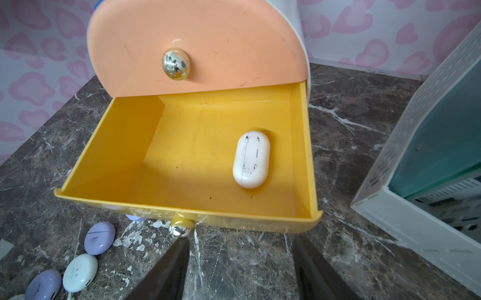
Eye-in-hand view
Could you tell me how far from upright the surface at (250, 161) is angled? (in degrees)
89 deg
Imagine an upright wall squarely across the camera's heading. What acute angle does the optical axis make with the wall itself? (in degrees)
30 deg
